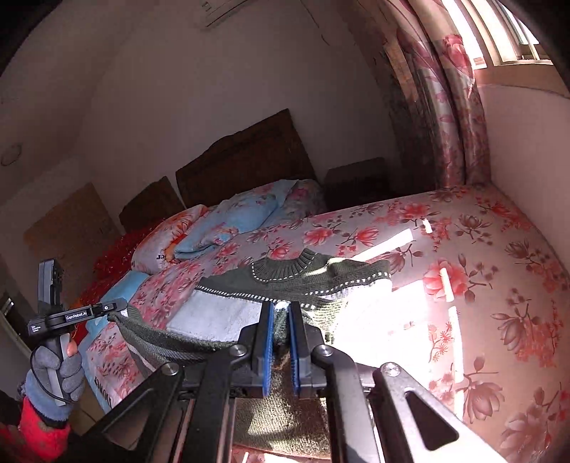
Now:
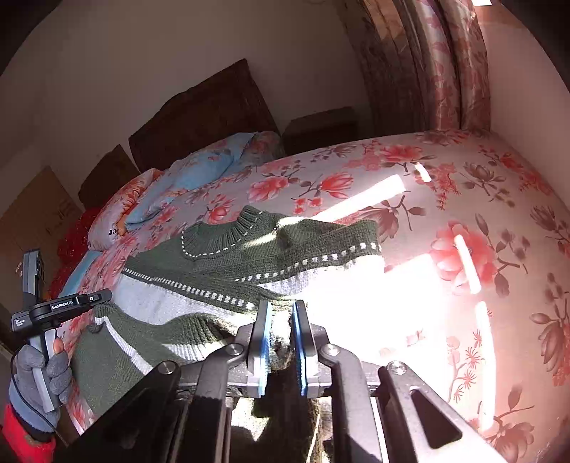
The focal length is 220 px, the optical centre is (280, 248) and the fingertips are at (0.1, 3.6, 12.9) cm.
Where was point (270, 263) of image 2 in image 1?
[324, 285]
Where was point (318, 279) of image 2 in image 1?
[353, 292]
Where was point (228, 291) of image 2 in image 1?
[298, 300]
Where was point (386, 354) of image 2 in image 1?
[390, 334]
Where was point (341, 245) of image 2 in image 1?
[367, 274]
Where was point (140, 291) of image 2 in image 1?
[219, 302]
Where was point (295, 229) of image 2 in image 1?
[339, 265]
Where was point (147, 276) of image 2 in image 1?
[224, 292]
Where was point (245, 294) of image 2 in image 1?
[309, 301]
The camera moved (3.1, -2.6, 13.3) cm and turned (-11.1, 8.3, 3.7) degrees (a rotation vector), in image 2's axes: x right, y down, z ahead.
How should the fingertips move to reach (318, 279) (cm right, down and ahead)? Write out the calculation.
Same point in image 1: (353, 292)
Lens distortion: too large to triangulate
Estimated depth ≈ 16.9 cm
Right of the camera = (x - centre x) * depth / focal length = (318 - 280) * 16.9 / 220 = 2.9 cm
Down from the camera = (y - centre y) * depth / focal length = (279 - 248) * 16.9 / 220 = 2.4 cm
From the fingertips = (right, down, depth) - fingertips = (2.9, 2.4, 16.9) - (0.1, 3.6, 12.9) = (2.8, -1.2, 4.0) cm
Would closing now pinch that exact spot? no
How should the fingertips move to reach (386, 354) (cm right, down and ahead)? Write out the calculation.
Same point in image 1: (390, 334)
Lens distortion: significant, but it mostly cancels in the depth
With the camera's turn undone = (390, 334) rotated by (11.1, -8.3, -3.7) degrees = (352, 279)
Disparity in y = 279 - 354 = -75 px
Pixels from centre = 279 - 248 = 31 px
Depth = (focal length * move down - pixels from centre * move ahead) / disparity = (220 * (-2.6) - 31 * 13.3) / (-75) = (-572 - 412.3) / (-75) = -984.3 / (-75) = 13.1 cm
Right of the camera ≈ 7.7 cm
Down from the camera ≈ 7.6 cm
From the fingertips = (right, down, depth) - fingertips = (7.7, 7.6, 13.1) - (0.1, 3.6, 12.9) = (7.6, 4.0, 0.2) cm
Would closing now pinch that exact spot? no
